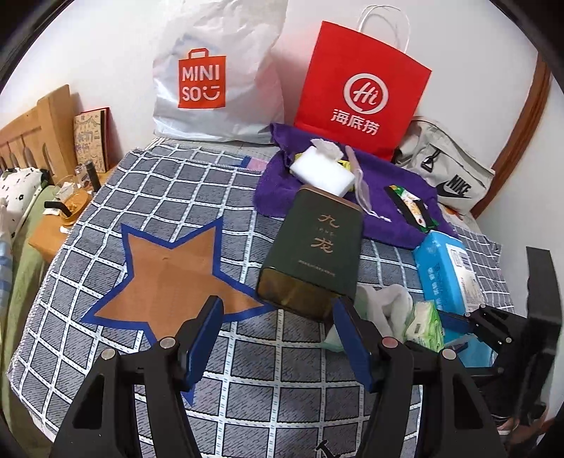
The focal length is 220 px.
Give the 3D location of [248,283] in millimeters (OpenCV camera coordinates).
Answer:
(-30, 39, 213)

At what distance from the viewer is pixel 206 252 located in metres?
0.22

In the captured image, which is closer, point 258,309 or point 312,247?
point 312,247

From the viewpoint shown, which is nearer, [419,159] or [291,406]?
[291,406]

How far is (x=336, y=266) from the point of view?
0.17 m

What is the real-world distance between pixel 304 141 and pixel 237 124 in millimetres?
133

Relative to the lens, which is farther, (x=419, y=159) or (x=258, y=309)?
(x=419, y=159)

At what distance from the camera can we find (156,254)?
8.07 inches

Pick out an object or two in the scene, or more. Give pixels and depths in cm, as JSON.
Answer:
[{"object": "white tissue pack", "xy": [323, 171], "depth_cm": 28.2}, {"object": "purple towel", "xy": [380, 197], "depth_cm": 36.1}, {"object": "grey Nike pouch", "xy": [448, 173], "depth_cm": 37.5}, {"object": "red paper bag", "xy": [360, 88], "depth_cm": 29.8}, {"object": "white Miniso bag", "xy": [215, 70], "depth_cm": 22.7}, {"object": "dark green tin", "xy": [316, 250], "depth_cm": 17.6}]

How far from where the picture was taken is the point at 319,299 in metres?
0.17

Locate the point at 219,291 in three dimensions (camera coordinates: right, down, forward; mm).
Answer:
(-57, 45, 201)

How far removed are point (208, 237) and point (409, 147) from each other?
466mm

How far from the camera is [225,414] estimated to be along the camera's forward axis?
0.437ft

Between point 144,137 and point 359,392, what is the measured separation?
29.48 inches

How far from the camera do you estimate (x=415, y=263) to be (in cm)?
28.4

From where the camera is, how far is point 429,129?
1.129ft

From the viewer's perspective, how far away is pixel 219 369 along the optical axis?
0.512ft

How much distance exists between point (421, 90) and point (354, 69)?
0.465ft
